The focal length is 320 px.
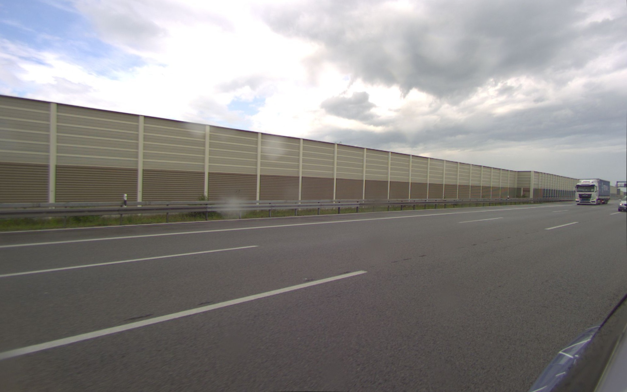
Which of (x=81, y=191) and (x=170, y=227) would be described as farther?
(x=81, y=191)

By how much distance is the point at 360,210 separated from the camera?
1016 inches

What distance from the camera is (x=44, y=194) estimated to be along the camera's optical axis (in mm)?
16136

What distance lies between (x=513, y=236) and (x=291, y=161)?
17641 mm

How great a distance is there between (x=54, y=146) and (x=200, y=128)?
25.4ft

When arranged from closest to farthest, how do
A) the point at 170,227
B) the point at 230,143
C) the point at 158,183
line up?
the point at 170,227 → the point at 158,183 → the point at 230,143

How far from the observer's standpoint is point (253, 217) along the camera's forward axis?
19.5m

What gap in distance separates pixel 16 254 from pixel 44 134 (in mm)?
11608

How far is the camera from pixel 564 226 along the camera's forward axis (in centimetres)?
1454

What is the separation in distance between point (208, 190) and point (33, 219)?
9029 mm

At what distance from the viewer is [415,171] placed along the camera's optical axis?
3765 cm

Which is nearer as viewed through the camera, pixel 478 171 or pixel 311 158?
pixel 311 158

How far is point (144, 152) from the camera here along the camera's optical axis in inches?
754

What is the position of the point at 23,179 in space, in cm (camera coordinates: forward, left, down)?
(1562, 1375, -58)

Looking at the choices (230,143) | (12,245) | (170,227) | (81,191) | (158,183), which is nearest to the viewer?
(12,245)

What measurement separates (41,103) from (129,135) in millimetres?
4060

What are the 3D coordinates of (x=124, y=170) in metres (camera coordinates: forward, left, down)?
(18.37, 10.44, -1.18)

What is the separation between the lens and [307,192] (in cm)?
2709

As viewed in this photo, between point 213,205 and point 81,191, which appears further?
point 213,205

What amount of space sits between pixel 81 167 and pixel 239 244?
1304 cm

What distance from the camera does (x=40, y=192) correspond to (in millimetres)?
16046

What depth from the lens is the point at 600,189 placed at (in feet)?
162

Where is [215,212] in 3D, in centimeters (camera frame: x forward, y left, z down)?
(2053, 592, 124)
